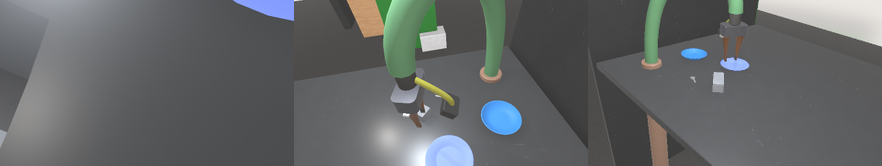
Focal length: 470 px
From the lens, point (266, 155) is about 22 cm away.
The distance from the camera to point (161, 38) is 19 cm.
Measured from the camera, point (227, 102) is 20 cm away.
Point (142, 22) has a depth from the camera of 18 cm.
